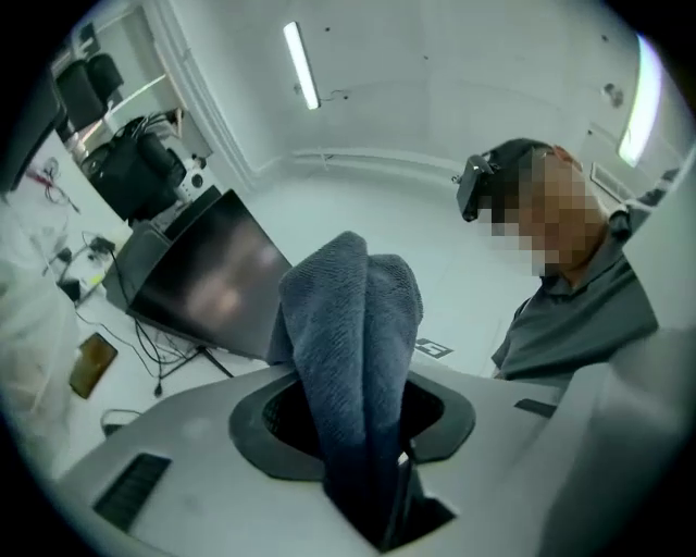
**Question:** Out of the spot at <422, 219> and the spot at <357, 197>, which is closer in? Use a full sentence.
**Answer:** In this photo, of the spot at <422, 219> and the spot at <357, 197>, the one closer to the camera is the spot at <422, 219>.

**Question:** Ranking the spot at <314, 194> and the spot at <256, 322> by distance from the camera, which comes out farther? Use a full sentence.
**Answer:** Ranking the spot at <314, 194> and the spot at <256, 322> by depth, the farther comes out as the spot at <314, 194>.

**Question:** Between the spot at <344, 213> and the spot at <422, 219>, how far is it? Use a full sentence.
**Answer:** The 3D distance between the spot at <422, 219> and the spot at <344, 213> comes to 2.6 ft.

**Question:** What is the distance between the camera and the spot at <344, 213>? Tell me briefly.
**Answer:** The camera depth at the spot at <344, 213> is 5.4 ft.

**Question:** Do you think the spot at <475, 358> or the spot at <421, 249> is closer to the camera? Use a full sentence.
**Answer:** The spot at <475, 358> and the spot at <421, 249> differ in depth, and the closer of them is the spot at <475, 358>.

